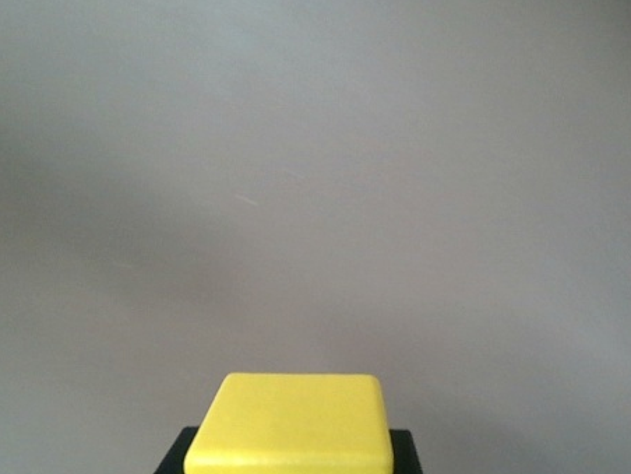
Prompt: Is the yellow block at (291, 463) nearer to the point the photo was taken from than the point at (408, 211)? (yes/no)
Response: yes

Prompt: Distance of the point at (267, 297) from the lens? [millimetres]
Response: about 352 millimetres

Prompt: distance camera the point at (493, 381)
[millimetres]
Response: about 336 millimetres

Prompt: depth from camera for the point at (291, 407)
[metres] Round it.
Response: about 0.15 metres

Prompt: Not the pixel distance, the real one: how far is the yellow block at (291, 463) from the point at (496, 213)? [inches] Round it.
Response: about 10 inches

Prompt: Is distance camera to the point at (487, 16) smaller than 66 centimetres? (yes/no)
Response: yes

